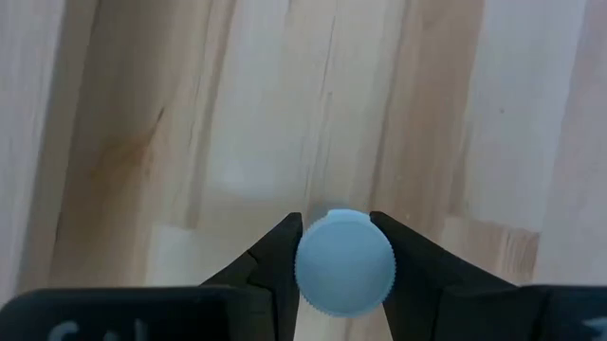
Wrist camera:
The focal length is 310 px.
Prompt: Quick sanity check: the point at 358,242 more than 0.05 m out from the camera? Reply YES or NO.
Response: YES

Prompt: From the camera, how far is the point at 30,240?
Response: The point at 30,240 sits about 0.100 m away.

Prompt: How far away from the viewer does the point at 138,142 sit?
Response: It's roughly 0.140 m from the lens.

Prompt: Give me the depth of the point at 345,242.
Response: Roughly 0.076 m from the viewpoint.

Prompt: So how far away from us is the point at 588,19 in this picture?
Response: About 0.134 m from the camera.

